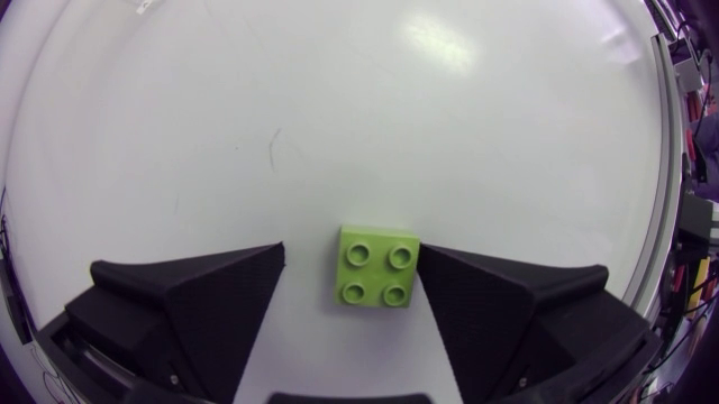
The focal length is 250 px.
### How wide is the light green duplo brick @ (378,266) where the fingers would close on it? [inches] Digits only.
1.2

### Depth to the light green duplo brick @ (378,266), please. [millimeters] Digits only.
95

